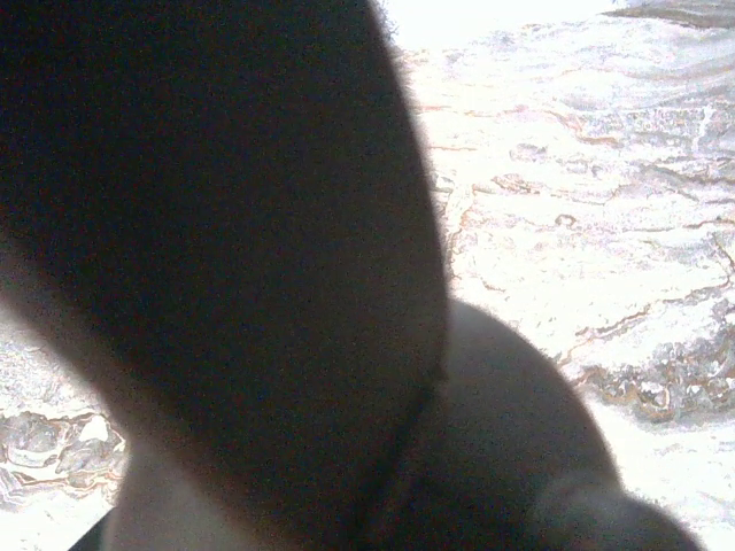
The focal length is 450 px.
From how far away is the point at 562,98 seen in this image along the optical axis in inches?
16.02

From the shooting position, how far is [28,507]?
29.4 centimetres

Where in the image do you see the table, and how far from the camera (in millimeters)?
(574,172), 361 millimeters

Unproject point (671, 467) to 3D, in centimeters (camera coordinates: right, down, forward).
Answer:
(16.6, 10.5, 24.3)

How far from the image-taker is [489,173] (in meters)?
0.38

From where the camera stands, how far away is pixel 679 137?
1.183 feet

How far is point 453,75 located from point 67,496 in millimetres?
477

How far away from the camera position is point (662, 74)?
0.40 metres

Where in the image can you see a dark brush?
(231, 230)

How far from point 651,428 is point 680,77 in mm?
320

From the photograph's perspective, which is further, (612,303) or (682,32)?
(682,32)

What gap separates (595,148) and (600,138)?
1.3 cm

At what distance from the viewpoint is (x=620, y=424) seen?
0.850ft

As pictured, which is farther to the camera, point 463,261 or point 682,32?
point 682,32

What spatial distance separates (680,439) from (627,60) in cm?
34.7

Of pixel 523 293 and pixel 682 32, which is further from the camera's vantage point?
pixel 682 32

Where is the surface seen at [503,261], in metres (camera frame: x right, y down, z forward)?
(0.099, -0.011, 0.329)

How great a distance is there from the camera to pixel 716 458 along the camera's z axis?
0.794ft

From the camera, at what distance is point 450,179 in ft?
1.25
